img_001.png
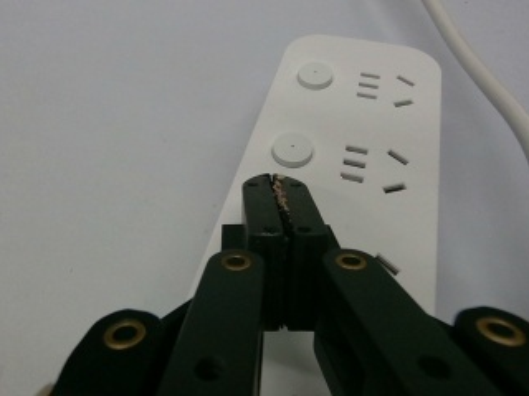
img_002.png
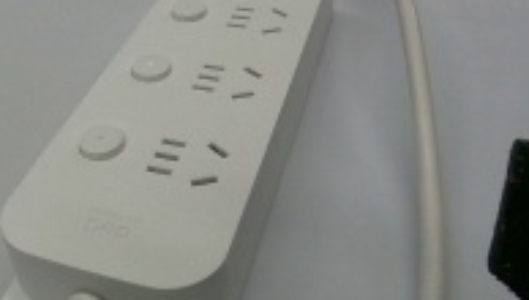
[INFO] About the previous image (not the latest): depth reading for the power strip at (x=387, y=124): 14 centimetres
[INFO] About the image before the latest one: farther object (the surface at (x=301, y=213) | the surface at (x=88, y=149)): the surface at (x=88, y=149)
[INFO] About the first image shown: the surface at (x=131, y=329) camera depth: 6 centimetres
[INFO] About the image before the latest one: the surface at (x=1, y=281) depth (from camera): 13 centimetres
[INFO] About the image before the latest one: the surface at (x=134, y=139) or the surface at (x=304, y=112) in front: the surface at (x=304, y=112)
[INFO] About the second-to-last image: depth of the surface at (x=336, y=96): 15 centimetres
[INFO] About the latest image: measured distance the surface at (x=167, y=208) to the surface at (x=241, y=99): 5 centimetres
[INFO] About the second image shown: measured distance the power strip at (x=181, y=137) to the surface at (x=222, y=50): 5 centimetres
